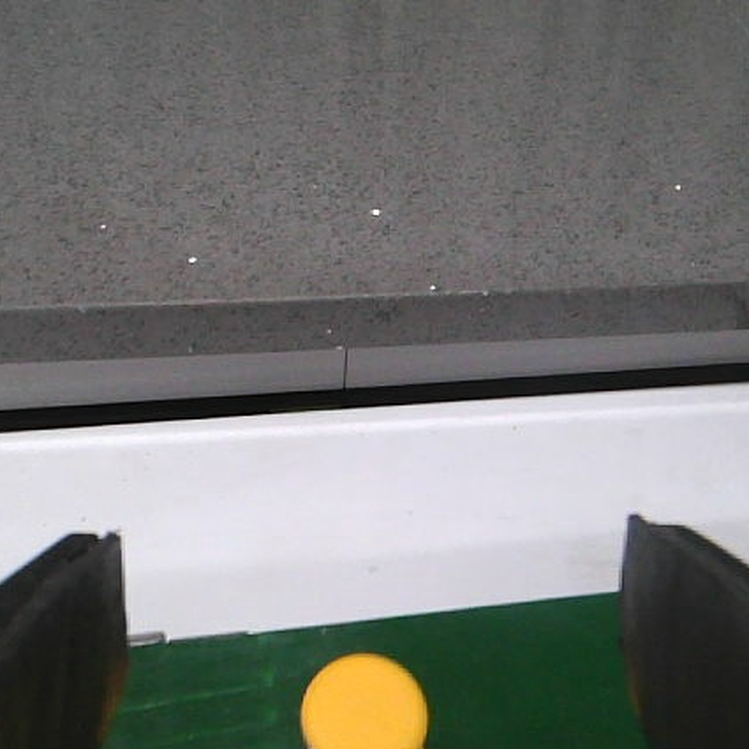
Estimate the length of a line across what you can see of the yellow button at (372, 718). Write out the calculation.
Real size ~ 3.8 cm
Edge pixels: (302, 718), (427, 718)
Size in the image = 427 - 302 = 125 px
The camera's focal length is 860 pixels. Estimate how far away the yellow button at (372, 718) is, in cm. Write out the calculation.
Distance from the camera = focal length * real size / size in the image = 860 * 3.8 / 125 = 26.1 cm
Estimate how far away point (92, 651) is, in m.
0.098
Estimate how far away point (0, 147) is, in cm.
55.4
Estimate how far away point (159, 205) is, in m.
0.522
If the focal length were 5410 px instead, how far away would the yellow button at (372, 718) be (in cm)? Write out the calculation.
Distance from the camera = focal length * real size / size in the image = 5410 * 3.8 / 125 = 164.5 cm
